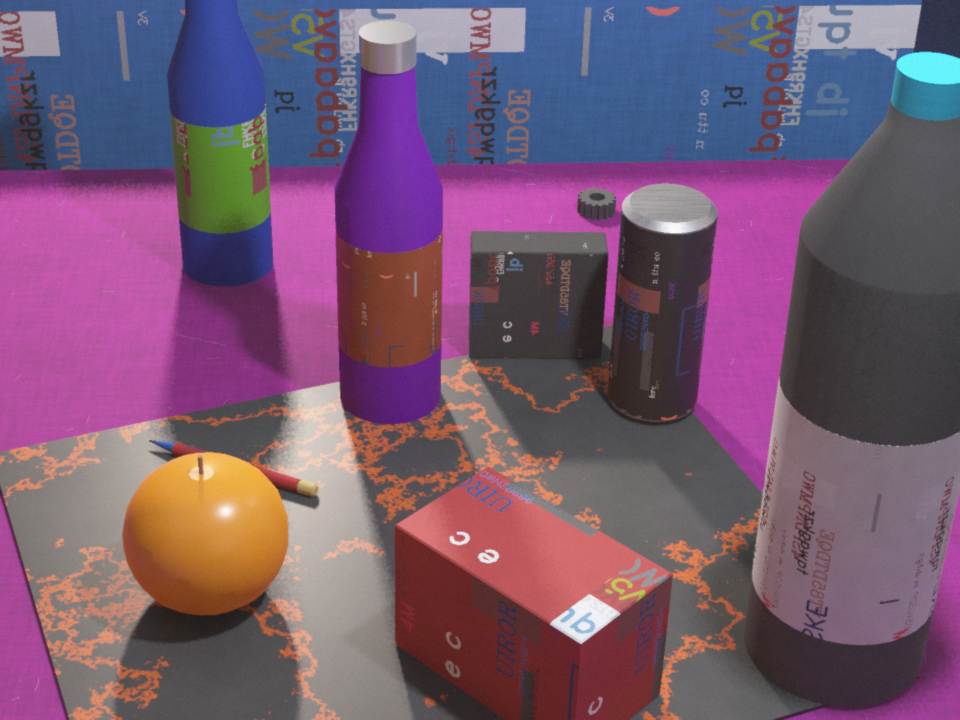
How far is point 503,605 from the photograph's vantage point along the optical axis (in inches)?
31.49

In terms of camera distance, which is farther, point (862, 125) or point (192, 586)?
point (862, 125)

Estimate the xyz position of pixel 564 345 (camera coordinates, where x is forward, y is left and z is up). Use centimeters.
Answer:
(108.7, -5.2, 0.9)

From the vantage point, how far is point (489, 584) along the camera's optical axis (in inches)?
31.56

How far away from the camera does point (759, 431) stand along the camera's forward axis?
1.038 metres

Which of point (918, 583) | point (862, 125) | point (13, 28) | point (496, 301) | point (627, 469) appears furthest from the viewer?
point (862, 125)

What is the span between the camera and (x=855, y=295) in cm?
73.1

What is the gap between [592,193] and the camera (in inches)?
49.28

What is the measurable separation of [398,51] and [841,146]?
2.075 feet

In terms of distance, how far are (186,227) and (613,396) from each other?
306 mm

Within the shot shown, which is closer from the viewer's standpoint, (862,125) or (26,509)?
(26,509)

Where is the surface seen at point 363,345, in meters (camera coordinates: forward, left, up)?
(1.005, 0.066, 0.008)

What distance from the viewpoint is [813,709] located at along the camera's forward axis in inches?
33.44

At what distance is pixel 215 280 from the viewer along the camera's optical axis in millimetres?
1157

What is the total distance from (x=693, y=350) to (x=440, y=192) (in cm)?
17.2

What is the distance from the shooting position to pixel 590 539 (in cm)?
82.9

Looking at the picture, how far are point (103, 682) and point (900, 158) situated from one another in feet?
1.454
